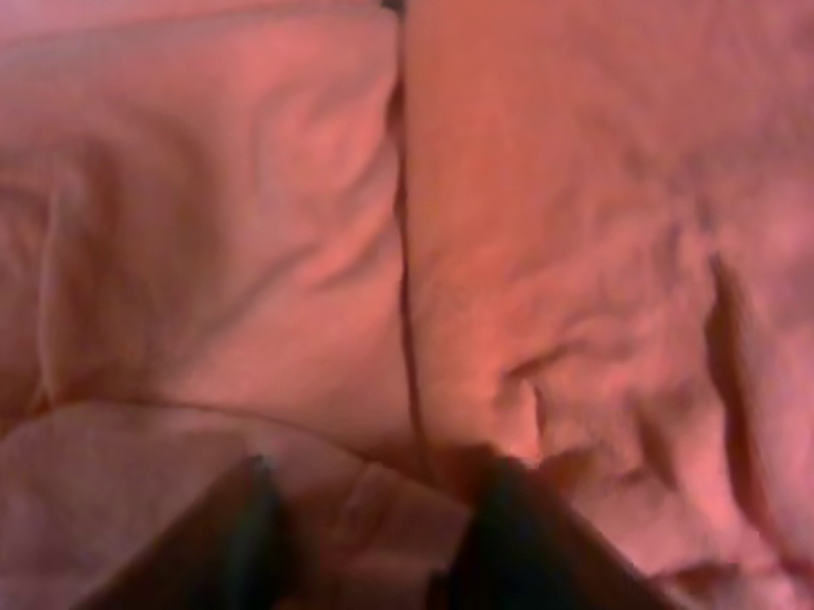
My fingers need to get to the loose orange-red T-shirt at (148, 199). Left or right, up or down, forward or back, by how much each (centimeters)?
4.5 cm to the left, 2.9 cm up, 4.5 cm forward
